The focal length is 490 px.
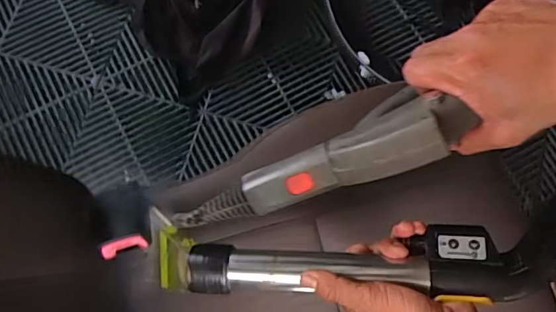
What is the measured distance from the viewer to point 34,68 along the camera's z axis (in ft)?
2.835

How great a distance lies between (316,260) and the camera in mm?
432

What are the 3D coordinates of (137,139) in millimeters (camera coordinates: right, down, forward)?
(-243, -28, 839)

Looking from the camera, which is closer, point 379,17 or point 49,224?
point 49,224

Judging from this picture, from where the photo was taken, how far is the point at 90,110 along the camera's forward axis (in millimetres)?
849

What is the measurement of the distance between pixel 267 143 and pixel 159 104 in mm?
391

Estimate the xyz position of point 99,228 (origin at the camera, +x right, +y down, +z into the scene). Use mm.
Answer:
(-191, 78, 520)

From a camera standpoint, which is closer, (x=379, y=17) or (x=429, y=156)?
(x=429, y=156)

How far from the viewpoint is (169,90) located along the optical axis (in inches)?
33.89

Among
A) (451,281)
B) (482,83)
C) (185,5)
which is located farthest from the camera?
(185,5)

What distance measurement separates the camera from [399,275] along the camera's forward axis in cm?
41.2

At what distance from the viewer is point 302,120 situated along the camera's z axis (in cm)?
52.0

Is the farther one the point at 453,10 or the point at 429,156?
the point at 453,10

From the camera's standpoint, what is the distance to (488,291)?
0.394 meters

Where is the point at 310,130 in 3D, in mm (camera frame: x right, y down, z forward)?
(34, -27, 516)

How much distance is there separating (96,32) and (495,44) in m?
0.754

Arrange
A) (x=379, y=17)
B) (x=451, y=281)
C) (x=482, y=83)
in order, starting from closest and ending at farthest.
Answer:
(x=482, y=83) → (x=451, y=281) → (x=379, y=17)

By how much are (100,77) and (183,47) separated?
6.24 inches

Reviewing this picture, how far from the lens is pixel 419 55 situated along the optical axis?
0.364 meters

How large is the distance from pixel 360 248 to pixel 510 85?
19.1 cm

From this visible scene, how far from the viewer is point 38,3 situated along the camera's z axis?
89.8 centimetres

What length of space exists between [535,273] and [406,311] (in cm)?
11.2

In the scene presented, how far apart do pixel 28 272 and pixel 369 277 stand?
0.308 m
